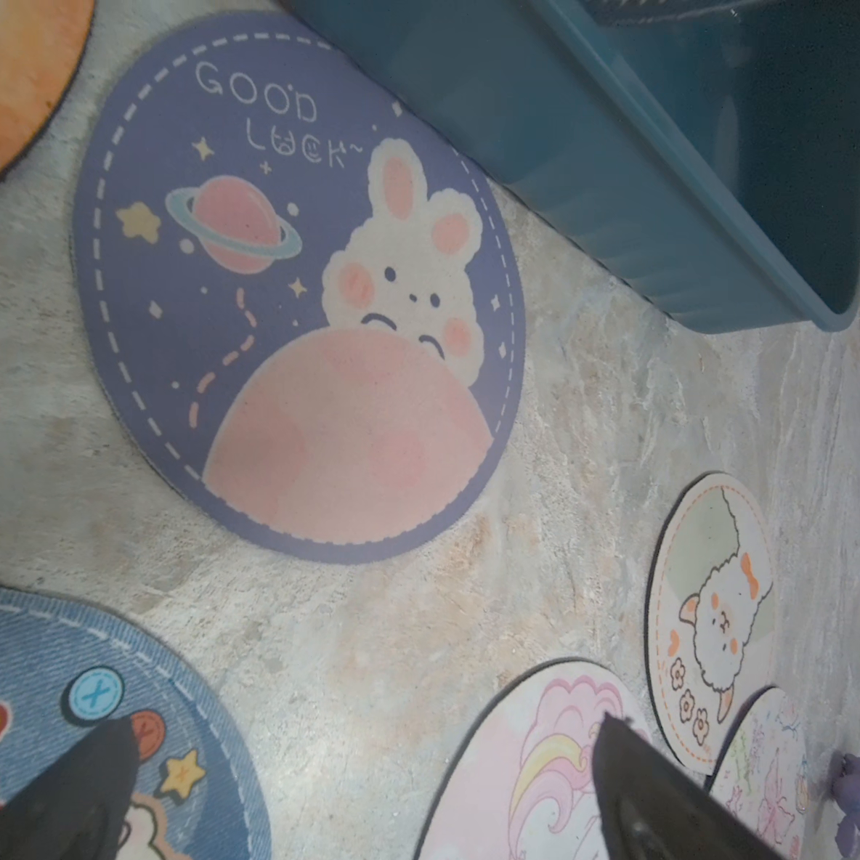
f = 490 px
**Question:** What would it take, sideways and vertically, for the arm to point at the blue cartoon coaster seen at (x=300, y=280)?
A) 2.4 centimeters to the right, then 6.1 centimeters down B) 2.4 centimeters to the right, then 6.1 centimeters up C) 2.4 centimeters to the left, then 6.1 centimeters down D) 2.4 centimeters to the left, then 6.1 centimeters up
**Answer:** D

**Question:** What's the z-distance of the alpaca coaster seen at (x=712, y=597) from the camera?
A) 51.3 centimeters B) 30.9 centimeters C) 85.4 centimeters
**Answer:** B

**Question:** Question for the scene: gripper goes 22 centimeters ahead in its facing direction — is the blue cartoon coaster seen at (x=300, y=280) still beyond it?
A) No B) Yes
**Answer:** A

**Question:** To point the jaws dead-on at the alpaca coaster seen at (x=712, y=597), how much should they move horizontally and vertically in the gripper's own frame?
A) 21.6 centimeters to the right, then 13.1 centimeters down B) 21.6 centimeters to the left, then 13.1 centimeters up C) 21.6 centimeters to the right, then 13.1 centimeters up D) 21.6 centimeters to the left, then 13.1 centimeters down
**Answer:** A

